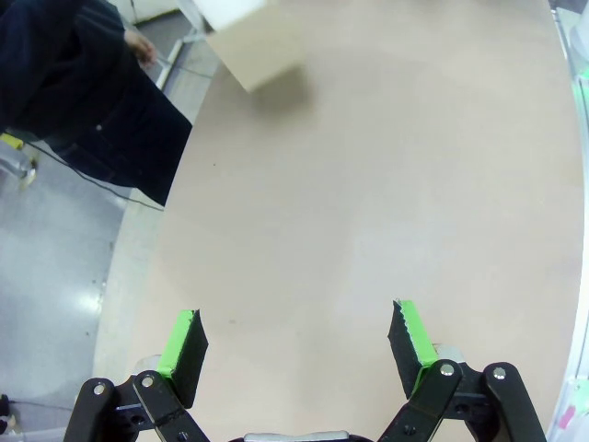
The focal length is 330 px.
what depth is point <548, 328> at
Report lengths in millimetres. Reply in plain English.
The camera is separated from point <548, 328> by 299 millimetres.

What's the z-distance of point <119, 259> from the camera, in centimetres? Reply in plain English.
The range from the camera to point <119, 259> is 171.7 centimetres.

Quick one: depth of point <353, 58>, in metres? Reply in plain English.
Along the camera's viewing axis, point <353, 58> is 0.473 metres out.

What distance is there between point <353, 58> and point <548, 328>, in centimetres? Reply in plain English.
The straight-line distance between point <353, 58> and point <548, 328> is 46.7 centimetres.

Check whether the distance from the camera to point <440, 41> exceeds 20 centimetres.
Yes.

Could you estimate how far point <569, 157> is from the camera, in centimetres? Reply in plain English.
The distance between the lens and point <569, 157> is 33.2 centimetres.

